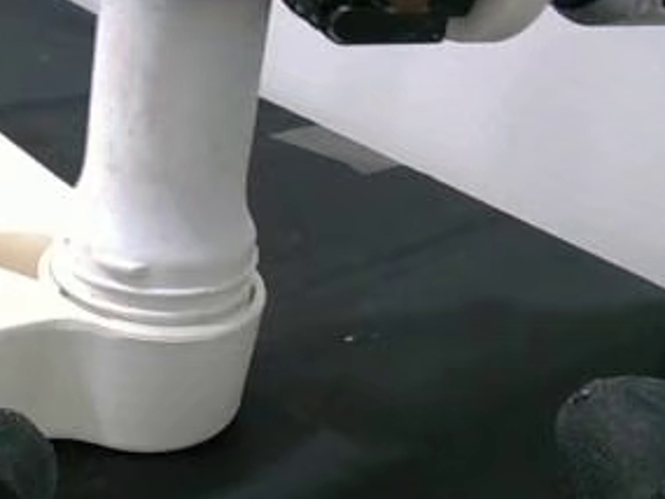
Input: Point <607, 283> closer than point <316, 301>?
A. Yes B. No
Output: B.
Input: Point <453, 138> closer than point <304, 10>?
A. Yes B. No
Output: B.
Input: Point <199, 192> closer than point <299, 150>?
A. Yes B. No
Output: A.
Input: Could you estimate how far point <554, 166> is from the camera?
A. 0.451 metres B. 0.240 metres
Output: A.
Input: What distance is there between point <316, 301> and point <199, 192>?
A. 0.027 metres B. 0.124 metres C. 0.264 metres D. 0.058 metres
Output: B.
